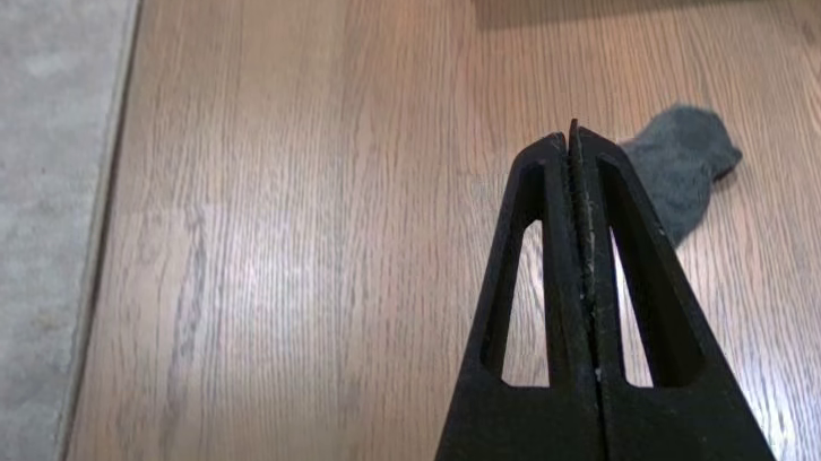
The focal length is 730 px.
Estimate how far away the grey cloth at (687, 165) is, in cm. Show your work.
Real size ≈ 10.0 cm
Opposite edges: (658, 116), (708, 201)
Size in the image = √((708 − 658)² + (201 − 116)²) = 99 px
Distance = focal length × real size / size in the image = 730 × 10.0 / 99 = 73.7 cm
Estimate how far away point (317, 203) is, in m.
0.788
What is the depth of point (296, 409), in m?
0.702
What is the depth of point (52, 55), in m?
0.895
